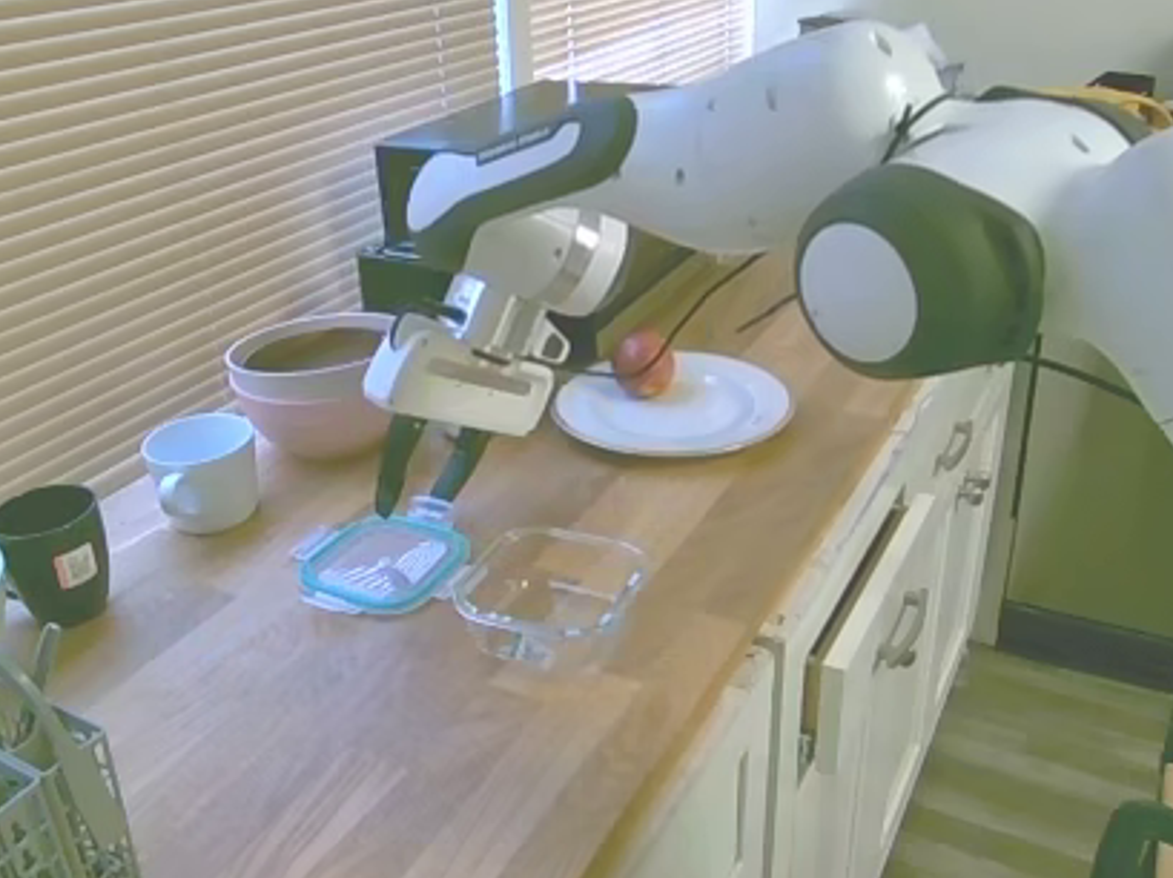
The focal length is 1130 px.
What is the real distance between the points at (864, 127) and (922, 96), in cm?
3.2
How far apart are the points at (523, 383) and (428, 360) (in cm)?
12.4
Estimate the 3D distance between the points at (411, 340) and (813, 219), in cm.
37.3
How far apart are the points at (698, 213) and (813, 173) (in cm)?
8.3
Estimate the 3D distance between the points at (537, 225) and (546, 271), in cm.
3.6
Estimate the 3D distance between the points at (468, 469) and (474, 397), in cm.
8.0
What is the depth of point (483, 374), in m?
0.997
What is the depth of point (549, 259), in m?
0.851
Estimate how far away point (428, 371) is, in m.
0.946
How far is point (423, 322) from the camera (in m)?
0.938
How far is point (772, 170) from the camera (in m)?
0.638
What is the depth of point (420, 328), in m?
0.926
